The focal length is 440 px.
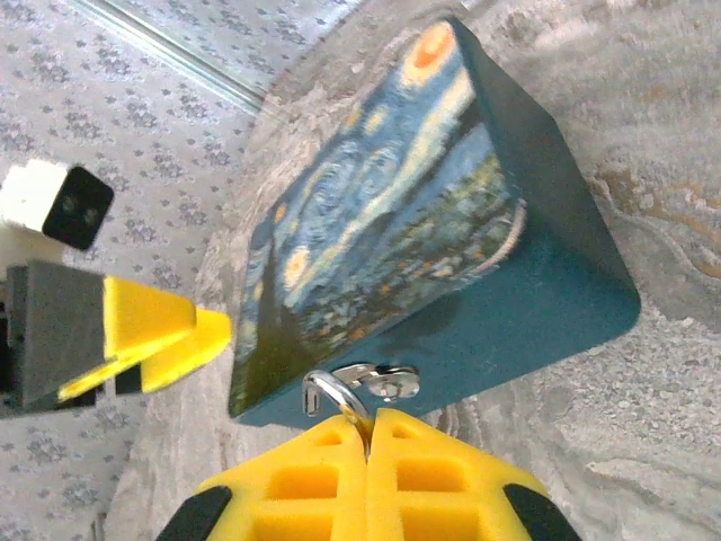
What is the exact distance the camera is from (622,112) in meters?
0.18

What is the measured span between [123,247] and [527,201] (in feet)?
2.35

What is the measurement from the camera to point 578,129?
0.655ft

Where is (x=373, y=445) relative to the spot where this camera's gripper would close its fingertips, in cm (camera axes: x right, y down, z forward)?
(0.1, -0.5, -1.8)

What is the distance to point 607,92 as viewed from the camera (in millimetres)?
194

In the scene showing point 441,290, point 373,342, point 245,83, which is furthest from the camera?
point 245,83

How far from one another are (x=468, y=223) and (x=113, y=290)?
14.8cm

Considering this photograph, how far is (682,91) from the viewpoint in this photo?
0.17 m

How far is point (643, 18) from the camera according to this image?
0.19 metres

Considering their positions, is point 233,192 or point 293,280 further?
point 233,192

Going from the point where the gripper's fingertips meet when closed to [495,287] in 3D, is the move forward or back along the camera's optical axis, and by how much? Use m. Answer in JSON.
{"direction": "forward", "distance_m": 0.028}

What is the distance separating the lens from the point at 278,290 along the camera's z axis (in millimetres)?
216

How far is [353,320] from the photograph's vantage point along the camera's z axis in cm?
15.4

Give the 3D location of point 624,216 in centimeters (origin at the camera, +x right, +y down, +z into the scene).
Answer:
(10.1, -2.1, 16.8)

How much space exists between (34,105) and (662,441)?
31.87 inches

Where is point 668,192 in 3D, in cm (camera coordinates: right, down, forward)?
(11.1, -2.9, 15.8)

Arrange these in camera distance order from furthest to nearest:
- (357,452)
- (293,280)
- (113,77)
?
(113,77) → (293,280) → (357,452)

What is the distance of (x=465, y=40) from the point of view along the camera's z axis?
16.4 centimetres

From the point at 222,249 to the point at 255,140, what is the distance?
19.8 centimetres

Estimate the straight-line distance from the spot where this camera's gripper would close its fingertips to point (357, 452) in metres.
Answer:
0.02

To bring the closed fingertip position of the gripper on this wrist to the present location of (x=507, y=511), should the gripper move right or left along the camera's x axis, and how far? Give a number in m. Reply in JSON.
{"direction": "right", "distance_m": 0.018}

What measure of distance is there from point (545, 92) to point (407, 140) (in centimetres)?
10.5

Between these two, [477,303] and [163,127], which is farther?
[163,127]

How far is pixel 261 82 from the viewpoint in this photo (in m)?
0.77

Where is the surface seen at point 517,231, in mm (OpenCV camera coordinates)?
(39, -10, 110)

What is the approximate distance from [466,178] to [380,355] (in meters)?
0.07

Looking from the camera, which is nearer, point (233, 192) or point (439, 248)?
point (439, 248)
